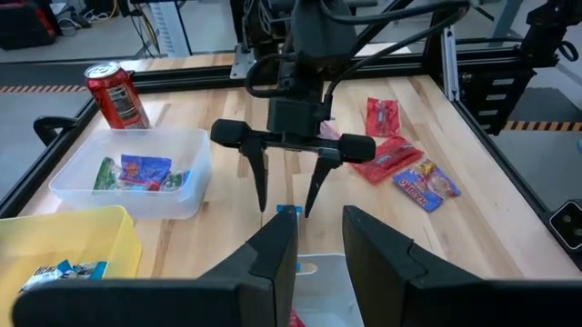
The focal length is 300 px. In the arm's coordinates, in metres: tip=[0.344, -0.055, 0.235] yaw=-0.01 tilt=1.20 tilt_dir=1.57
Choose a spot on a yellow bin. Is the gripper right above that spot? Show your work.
Yellow bin: at (82, 236)
Spot straight below the gripper: below the image
Error right in the image ≈ -0.285 m
Error up in the image ≈ 0.147 m
Image right, in the arm's axes = (cos(yaw), sin(yaw)) = (cos(-0.01), sin(-0.01)) = (1.000, -0.010)
Image up, in the arm's axes = (-sin(yaw), cos(yaw)) = (0.010, 1.000)
Move = error right × image right + error up × image up = -0.285 × (1.000, -0.010) + 0.147 × (0.010, 1.000) = (-0.284, 0.150) m
New position = tip + move = (0.344, -0.055) + (-0.284, 0.150) = (0.060, 0.095) m
Length of the move = √((-0.284)² + 0.150²) = 0.321 m
Lined up (within 0.02 m)? 0.321 ≥ 0.02, so no
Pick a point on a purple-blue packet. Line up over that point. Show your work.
Purple-blue packet: at (144, 169)
Spot straight below the gripper: below the image
Error right in the image ≈ -0.244 m
Error up in the image ≈ 0.258 m
Image right, in the arm's axes = (cos(yaw), sin(yaw)) = (cos(-0.01), sin(-0.01)) = (1.000, -0.010)
Image up, in the arm's axes = (-sin(yaw), cos(yaw)) = (0.010, 1.000)
Move = error right × image right + error up × image up = -0.244 × (1.000, -0.010) + 0.258 × (0.010, 1.000) = (-0.241, 0.260) m
New position = tip + move = (0.344, -0.055) + (-0.241, 0.260) = (0.103, 0.205) m
Length of the move = √((-0.241)² + 0.260²) = 0.355 m
Lined up before the move (within 0.02 m)? 0.355 ≥ 0.02, so no
